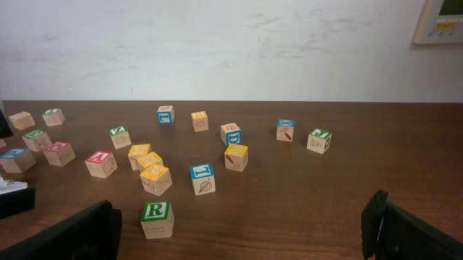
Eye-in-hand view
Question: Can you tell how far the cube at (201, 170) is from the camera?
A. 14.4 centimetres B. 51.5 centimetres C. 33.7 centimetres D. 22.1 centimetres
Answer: C. 33.7 centimetres

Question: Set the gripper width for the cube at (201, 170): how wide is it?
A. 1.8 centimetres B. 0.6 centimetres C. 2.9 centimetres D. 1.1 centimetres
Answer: C. 2.9 centimetres

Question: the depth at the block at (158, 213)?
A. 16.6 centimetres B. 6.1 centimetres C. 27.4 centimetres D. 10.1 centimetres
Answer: C. 27.4 centimetres

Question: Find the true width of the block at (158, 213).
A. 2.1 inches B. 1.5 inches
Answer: B. 1.5 inches

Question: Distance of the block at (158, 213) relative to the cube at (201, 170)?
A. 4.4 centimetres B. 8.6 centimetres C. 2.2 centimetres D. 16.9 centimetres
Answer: B. 8.6 centimetres

